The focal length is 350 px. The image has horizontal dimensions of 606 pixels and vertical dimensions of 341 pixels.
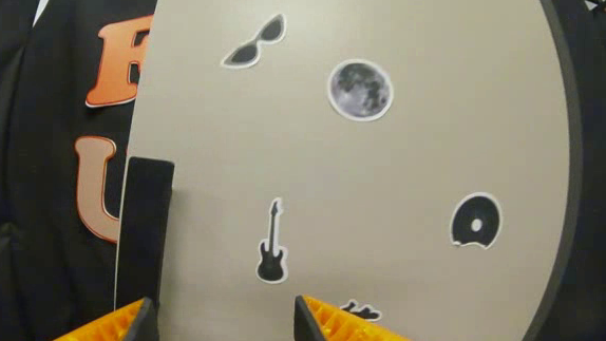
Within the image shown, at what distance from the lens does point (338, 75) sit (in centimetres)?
22.1

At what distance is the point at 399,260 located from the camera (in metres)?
0.210

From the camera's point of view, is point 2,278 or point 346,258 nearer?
point 346,258

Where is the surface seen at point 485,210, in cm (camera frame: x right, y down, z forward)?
(12.9, 3.3, 21.2)

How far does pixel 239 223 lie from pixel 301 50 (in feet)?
0.458

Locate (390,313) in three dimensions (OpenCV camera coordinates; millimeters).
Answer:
(64, 108, 207)

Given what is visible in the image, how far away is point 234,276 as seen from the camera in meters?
0.209

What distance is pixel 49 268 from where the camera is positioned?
578 millimetres

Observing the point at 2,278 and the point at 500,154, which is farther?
the point at 2,278

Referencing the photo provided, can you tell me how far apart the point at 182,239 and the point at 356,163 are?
0.416 feet

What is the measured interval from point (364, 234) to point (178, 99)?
0.537 ft

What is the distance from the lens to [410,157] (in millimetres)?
215

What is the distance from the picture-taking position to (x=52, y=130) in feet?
1.911

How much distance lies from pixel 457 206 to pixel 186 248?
18.4cm

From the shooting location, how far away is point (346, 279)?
0.685 ft

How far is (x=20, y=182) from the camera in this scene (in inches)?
22.70

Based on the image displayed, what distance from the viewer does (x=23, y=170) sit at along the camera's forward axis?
0.579 meters

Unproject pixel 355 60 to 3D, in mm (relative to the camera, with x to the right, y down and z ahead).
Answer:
(39, -84, 221)

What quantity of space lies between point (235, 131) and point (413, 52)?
14.2 centimetres

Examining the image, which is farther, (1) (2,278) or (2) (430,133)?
(1) (2,278)

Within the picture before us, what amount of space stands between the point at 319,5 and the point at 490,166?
7.04 inches
